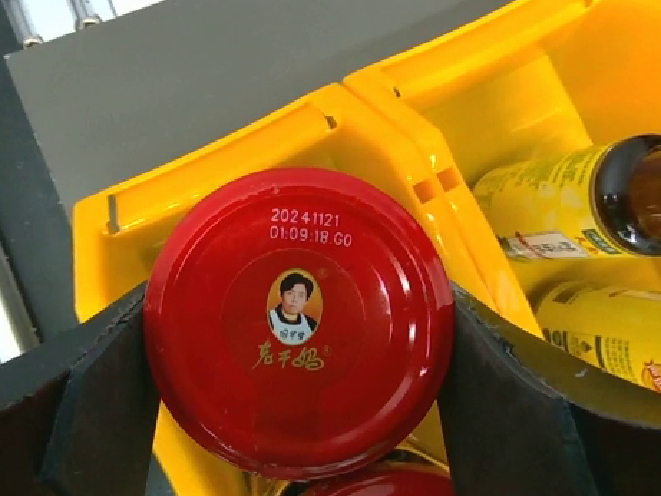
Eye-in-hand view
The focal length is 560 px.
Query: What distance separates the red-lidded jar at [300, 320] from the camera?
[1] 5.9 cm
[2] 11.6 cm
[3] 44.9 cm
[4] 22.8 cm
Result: [2] 11.6 cm
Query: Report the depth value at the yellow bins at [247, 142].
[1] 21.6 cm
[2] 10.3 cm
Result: [1] 21.6 cm
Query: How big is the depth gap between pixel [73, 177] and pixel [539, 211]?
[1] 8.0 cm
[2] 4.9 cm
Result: [2] 4.9 cm
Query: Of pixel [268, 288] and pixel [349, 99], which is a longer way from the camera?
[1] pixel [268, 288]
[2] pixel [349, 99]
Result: [2] pixel [349, 99]
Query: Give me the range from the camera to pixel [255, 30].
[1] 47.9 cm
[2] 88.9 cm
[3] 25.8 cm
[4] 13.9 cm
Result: [3] 25.8 cm
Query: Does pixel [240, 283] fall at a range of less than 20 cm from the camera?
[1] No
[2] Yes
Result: [2] Yes
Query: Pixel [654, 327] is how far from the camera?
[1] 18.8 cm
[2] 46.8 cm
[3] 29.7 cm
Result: [1] 18.8 cm
